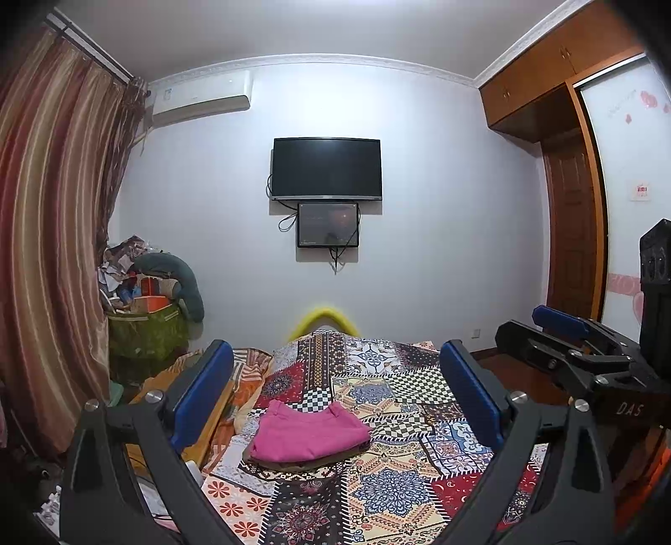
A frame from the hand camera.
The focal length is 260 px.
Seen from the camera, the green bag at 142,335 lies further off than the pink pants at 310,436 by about 2.4 ft.
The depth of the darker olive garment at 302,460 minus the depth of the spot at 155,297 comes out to -3.0 ft.
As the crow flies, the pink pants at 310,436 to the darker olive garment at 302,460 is 0.2 ft.
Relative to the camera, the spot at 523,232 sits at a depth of 6.1 ft.
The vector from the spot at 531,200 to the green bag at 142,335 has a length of 10.6 ft.
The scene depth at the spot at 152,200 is 5.1 ft.
